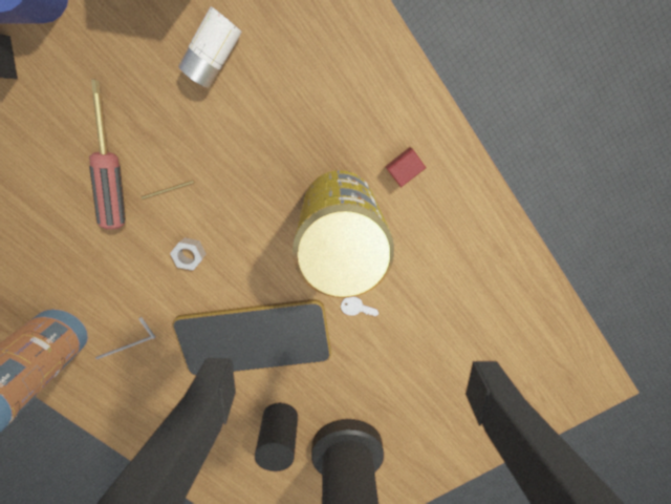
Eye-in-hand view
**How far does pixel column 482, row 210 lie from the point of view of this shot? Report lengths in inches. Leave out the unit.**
14

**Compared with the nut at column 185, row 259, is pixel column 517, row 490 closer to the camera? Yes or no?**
No.

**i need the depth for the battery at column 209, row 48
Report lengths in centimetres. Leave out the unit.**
27

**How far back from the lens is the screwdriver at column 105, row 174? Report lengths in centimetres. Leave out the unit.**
31

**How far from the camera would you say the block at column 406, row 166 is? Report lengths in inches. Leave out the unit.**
12

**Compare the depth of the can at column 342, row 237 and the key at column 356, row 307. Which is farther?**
key

